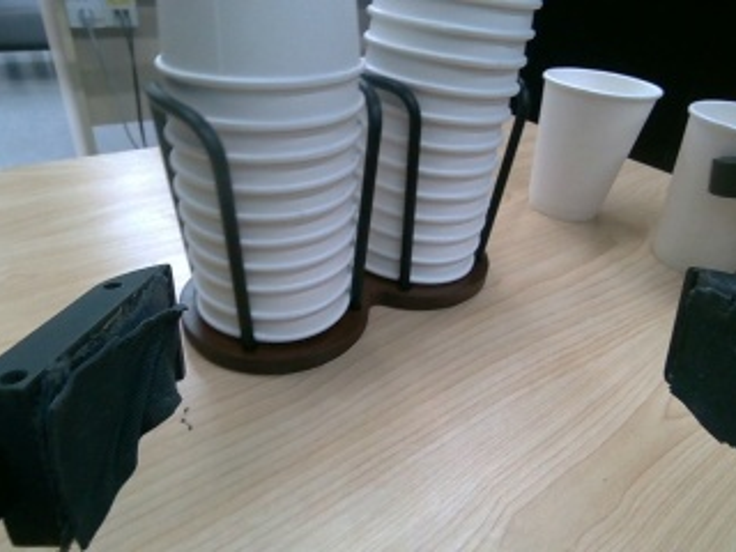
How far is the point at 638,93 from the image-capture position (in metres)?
0.400

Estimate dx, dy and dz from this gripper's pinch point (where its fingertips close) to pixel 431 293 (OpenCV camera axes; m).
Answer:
(0.027, 0.008, 0.190)

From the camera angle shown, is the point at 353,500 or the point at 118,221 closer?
the point at 353,500

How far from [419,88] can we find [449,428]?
16.4 cm

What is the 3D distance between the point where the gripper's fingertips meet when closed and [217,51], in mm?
123

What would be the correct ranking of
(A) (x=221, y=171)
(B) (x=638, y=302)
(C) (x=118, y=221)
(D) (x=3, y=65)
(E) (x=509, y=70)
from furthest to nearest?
(D) (x=3, y=65) → (C) (x=118, y=221) → (B) (x=638, y=302) → (E) (x=509, y=70) → (A) (x=221, y=171)

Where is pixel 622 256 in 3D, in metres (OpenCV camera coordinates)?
(0.195, -0.015, 0.380)

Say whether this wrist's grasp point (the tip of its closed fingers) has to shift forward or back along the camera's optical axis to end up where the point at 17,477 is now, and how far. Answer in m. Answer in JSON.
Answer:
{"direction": "back", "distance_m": 0.052}

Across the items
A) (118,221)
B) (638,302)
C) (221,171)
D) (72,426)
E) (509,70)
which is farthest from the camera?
(118,221)

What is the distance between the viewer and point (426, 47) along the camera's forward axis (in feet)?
0.772

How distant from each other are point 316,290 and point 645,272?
10.14 inches

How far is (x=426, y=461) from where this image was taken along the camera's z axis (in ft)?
0.711

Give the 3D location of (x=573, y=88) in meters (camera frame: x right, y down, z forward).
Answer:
(0.152, -0.138, 0.365)

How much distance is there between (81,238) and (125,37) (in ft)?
4.282

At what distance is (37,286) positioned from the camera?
30.0cm

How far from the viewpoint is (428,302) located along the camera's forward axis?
11.88 inches

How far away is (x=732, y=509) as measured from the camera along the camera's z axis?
0.206m

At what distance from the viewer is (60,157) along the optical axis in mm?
2053

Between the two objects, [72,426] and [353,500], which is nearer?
[72,426]

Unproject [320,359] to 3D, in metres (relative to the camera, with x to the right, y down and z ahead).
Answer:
(-0.024, 0.043, 0.258)

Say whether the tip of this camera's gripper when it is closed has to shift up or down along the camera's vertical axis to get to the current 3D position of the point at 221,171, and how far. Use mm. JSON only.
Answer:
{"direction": "up", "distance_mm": 42}

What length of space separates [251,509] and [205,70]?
166mm

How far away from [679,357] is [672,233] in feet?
1.070

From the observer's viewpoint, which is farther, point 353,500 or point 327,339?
point 327,339

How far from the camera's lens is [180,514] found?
0.190 m

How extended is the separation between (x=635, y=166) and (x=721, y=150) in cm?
25.8

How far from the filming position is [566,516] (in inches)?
7.82
